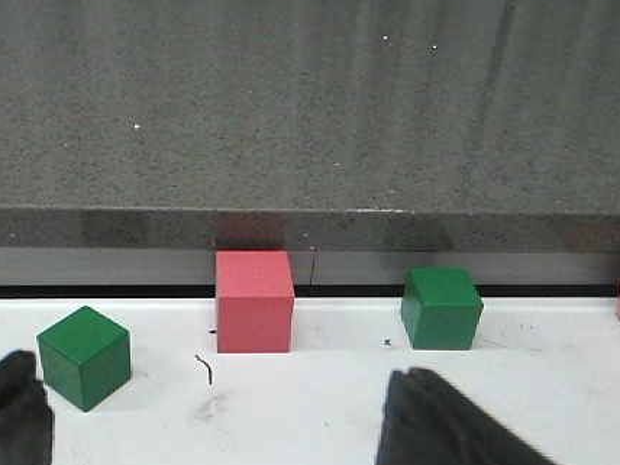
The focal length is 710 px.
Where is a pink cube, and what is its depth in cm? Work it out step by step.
Pixel: (252, 278)
Endpoints: (254, 251), (254, 351)
Apparent size = 351 - 251 = 100 px
Real size ≈ 8.1 cm
Depth = focal length × real size / apparent size = 710 × 8.1 / 100 = 57.5 cm
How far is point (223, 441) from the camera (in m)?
0.502
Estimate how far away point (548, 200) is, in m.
0.603
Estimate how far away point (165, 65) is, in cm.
82.7
